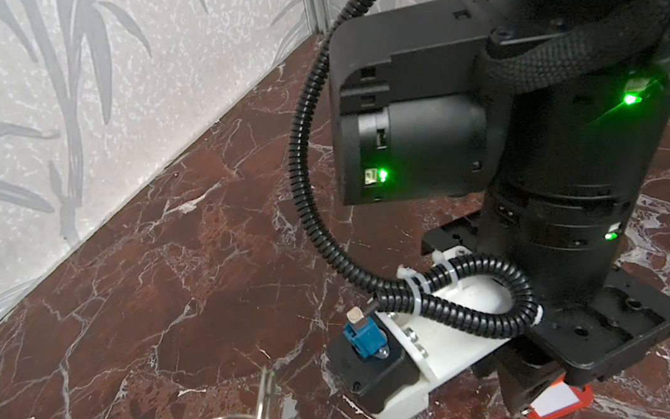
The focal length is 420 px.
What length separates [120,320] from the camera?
42.5cm

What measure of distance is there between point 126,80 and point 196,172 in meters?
0.158

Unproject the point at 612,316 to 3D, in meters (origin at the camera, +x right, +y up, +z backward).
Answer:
(0.121, -0.045, -0.219)

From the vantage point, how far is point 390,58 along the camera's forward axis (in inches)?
6.11

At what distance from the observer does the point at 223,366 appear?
37.3cm

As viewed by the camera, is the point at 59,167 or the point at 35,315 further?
the point at 59,167

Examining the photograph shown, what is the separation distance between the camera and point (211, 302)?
1.392ft

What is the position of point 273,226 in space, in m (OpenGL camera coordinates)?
(-0.074, -0.019, -0.487)

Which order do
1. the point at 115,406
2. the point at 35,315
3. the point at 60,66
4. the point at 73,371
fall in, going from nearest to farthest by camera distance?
the point at 115,406 < the point at 73,371 < the point at 35,315 < the point at 60,66

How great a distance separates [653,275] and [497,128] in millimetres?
290

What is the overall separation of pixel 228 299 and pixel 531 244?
0.299 m

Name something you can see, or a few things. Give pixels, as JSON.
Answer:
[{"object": "keyring", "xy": [263, 406]}]

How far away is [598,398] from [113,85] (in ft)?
1.986

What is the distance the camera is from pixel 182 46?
63.3cm

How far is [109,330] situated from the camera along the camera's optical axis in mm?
416

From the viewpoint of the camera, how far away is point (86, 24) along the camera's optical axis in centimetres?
50.4

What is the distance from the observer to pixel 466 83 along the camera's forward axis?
16.5 centimetres

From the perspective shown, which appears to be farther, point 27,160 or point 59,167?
point 59,167
